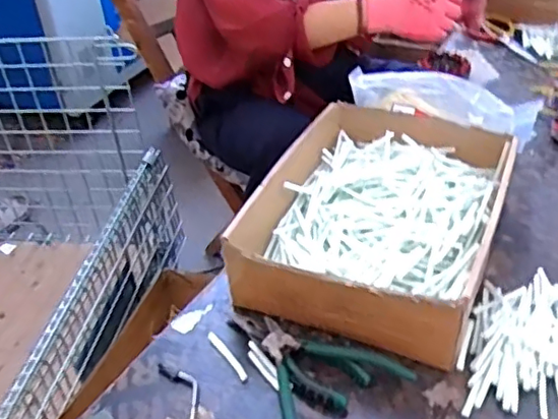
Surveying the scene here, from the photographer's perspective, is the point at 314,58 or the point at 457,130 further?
the point at 314,58

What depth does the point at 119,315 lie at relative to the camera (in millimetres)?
1106

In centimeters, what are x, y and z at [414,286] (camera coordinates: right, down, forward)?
(13.9, 7.9, 63.1)

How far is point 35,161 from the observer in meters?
1.431

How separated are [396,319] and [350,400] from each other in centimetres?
8.3

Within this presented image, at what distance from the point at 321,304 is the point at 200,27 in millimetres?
705

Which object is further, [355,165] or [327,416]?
[355,165]

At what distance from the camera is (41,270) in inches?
56.81

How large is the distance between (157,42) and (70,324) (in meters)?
0.666

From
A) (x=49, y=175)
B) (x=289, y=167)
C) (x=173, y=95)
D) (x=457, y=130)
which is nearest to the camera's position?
(x=289, y=167)

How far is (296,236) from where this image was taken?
683mm

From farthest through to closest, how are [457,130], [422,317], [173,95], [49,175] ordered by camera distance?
[49,175]
[173,95]
[457,130]
[422,317]

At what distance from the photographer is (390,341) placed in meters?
0.579

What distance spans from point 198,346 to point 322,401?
0.470ft

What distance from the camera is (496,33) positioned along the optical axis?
3.798 ft

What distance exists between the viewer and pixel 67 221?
1.496 meters

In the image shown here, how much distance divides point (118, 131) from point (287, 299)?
0.828m

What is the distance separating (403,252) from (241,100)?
58.0cm

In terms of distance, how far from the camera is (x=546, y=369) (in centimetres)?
55.3

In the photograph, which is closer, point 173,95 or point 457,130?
point 457,130

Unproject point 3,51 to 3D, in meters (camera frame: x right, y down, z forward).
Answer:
(-0.539, -0.309, 1.213)

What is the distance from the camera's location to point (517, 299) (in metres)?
0.615

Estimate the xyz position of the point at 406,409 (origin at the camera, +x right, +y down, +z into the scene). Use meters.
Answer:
(0.112, 0.176, 0.541)
